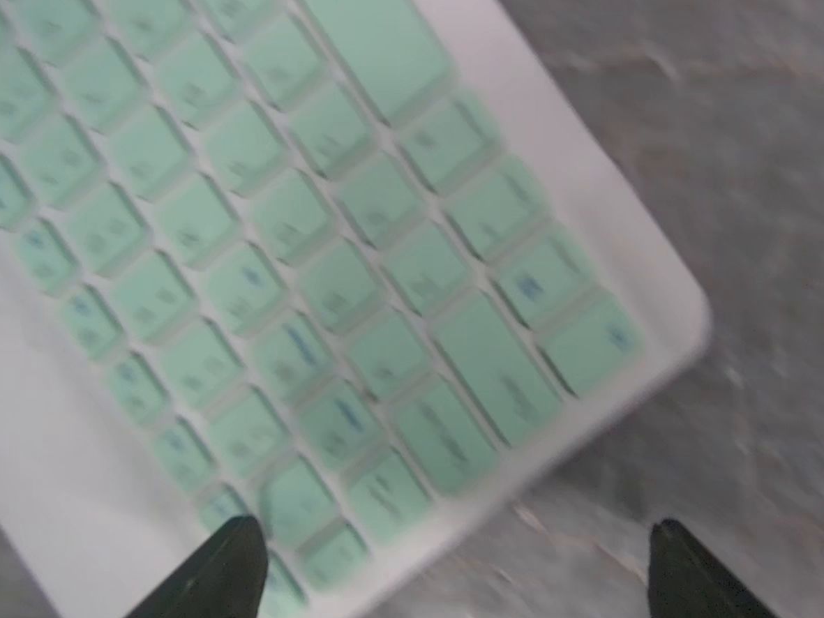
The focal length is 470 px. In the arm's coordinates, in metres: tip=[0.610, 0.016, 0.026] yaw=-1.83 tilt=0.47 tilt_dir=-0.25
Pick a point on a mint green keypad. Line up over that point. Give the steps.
Mint green keypad: pixel (386, 496)
Where the gripper would land: (450, 527)
Gap right in the picture: about -0.014 m
Gap up in the picture: about 0.007 m
Picture right, in the arm's axes = (cos(yaw), sin(yaw)) = (cos(-1.83), sin(-1.83)) = (-0.256, -0.967)
Picture up, in the arm's axes = (-sin(yaw), cos(yaw)) = (0.967, -0.256)
Move = gap right * picture right + gap up * picture up = -0.014 * (-0.256, -0.967) + 0.007 * (0.967, -0.256) = (0.010, 0.012) m
Goal = tip + move = (0.610, 0.016) + (0.010, 0.012) = (0.620, 0.028) m
Distance to move = sqrt(0.010^2 + 0.012^2) = 0.016 m
Lined up before moving (within 0.02 m)? 0.016 < 0.02, so yes
